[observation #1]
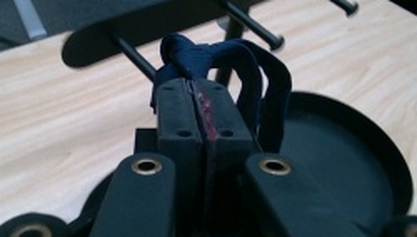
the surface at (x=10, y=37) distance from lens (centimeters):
129.9
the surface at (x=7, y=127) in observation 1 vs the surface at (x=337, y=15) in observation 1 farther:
surface at (x=337, y=15) in observation 1
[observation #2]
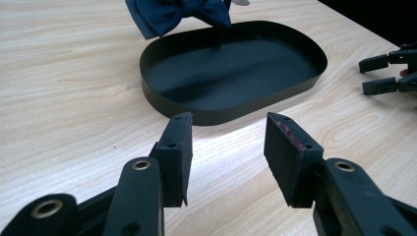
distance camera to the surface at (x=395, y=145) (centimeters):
28.2
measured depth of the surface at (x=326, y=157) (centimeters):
25.0
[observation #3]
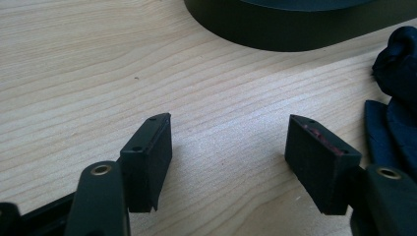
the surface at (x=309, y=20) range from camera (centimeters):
12.3
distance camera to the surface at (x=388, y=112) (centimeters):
11.0
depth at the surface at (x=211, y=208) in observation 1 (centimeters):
8.6
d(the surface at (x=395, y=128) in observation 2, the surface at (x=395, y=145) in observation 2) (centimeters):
3.6
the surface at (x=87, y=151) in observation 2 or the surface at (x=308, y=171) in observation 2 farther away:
surface at (x=87, y=151) in observation 2
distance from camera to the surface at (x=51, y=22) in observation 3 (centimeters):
15.8
